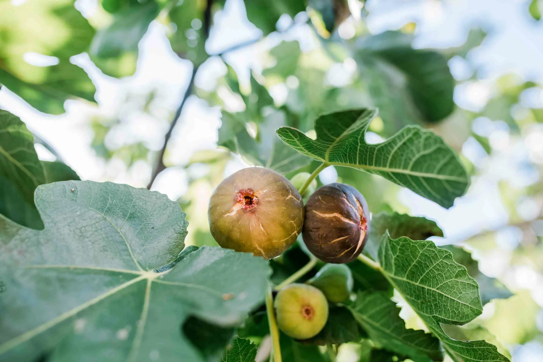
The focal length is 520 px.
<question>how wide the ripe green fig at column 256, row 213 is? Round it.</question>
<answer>4 centimetres</answer>
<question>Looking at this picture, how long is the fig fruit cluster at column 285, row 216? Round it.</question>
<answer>8 centimetres</answer>
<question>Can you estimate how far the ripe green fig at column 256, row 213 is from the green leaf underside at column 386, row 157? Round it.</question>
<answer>8 centimetres</answer>
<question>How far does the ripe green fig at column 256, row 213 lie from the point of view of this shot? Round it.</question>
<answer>24 centimetres</answer>
